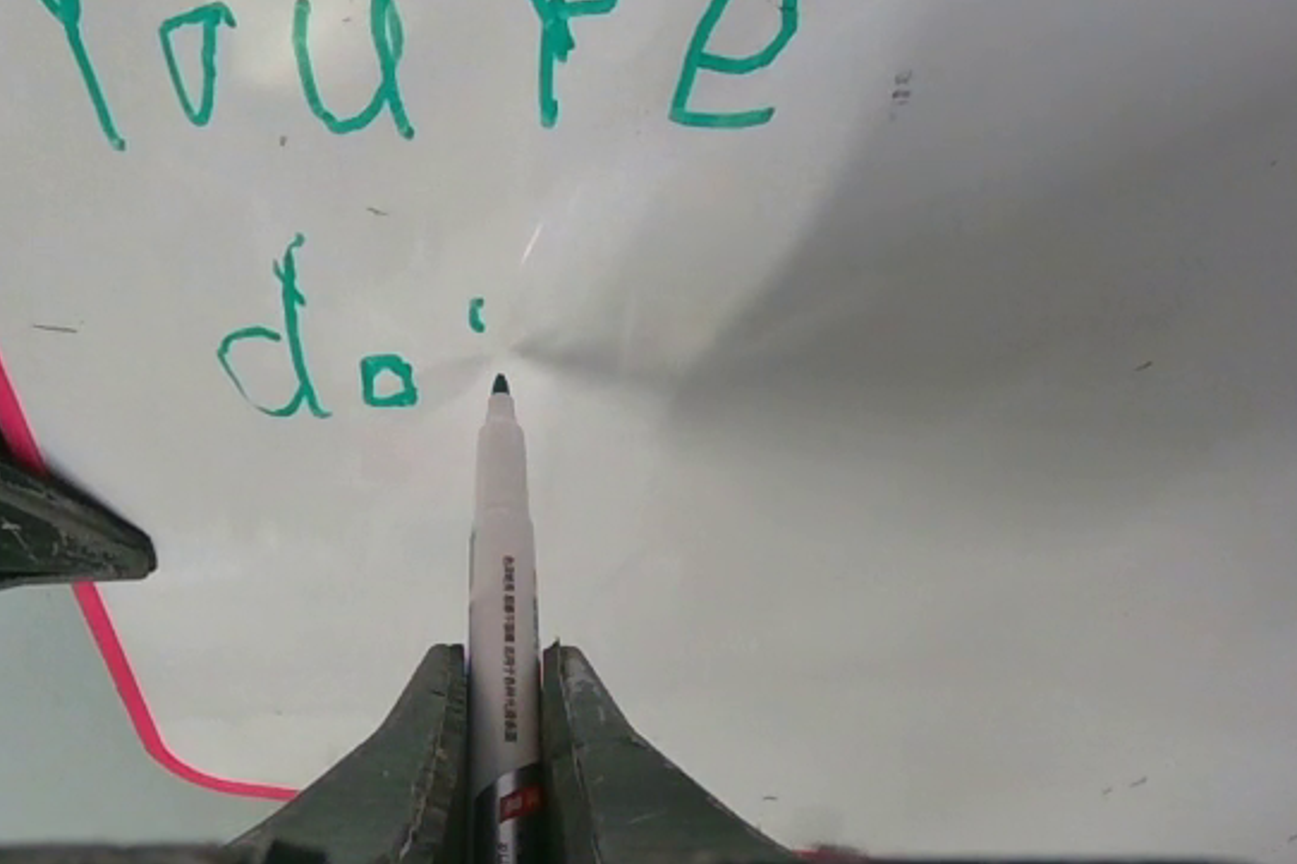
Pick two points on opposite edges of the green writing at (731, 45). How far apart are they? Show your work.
Real size ~ 1.2 cm
Edges: (694, 35), (775, 57)
Size in the image = sqrt((775 - 694)**2 + (57 - 35)**2) = 84 px
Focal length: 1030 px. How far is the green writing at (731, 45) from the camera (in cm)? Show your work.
Distance from the camera = focal length * real size / size in the image = 1030 * 1.2 / 84 = 14.7 cm
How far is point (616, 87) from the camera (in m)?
0.153
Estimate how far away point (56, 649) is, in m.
0.355
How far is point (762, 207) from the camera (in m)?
0.164
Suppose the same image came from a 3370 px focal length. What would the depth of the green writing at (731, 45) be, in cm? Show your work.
Distance from the camera = focal length * real size / size in the image = 3370 * 1.2 / 84 = 48.1 cm
